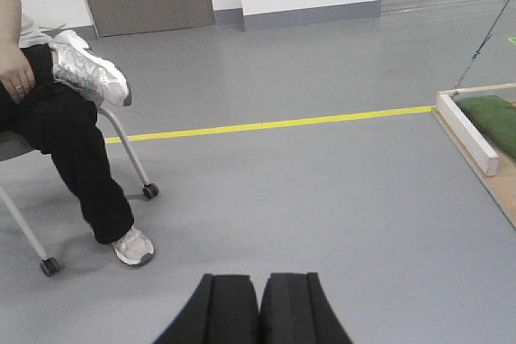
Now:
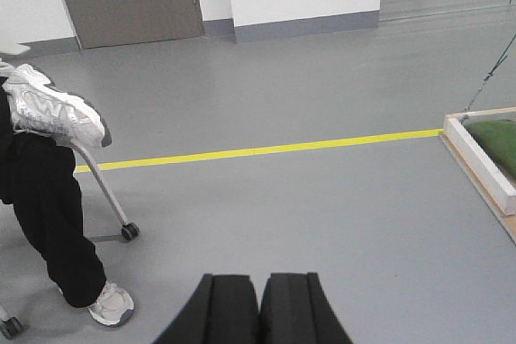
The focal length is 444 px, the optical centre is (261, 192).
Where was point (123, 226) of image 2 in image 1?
[145, 186]
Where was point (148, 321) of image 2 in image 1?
[168, 262]
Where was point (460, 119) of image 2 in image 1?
[451, 95]
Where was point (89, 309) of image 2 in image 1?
[116, 249]
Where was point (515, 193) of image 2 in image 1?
[495, 155]
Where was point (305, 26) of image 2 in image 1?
[311, 15]
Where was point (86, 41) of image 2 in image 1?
[103, 30]
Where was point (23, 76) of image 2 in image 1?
[67, 39]
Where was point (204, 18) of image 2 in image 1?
[215, 8]
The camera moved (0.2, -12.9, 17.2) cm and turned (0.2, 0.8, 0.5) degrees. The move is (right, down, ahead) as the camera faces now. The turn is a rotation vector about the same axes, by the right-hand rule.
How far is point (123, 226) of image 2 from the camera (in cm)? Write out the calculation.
Match in image 1: (145, 186)
Lens distortion: small
With the camera's turn undone = (145, 186) rotated by (-0.2, -0.8, -0.5) degrees = (138, 189)
Parallax in y = 189 − 226 = -37 px
Pixels from centre = 189 − 192 = -3 px
Depth = (focal length × move down − pixels from centre × move ahead) / parallax = (444 × (-12.9) − (-3) × 17.2) / (-37) = (-5727.6 − (-51.6)) / (-37) = -5676 / (-37) = 153.4 cm
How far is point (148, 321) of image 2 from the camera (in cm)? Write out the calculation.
Match in image 1: (168, 262)
Lens distortion: small
With the camera's turn undone = (168, 262) rotated by (-0.2, -0.8, -0.5) degrees = (162, 265)
Parallax in y = 265 − 321 = -56 px
Pixels from centre = 265 − 192 = 73 px
Depth = (focal length × move down − pixels from centre × move ahead) / parallax = (444 × (-12.9) − 73 × 17.2) / (-56) = (-5727.6 − 1255.6) / (-56) = -6983.2 / (-56) = 124.7 cm
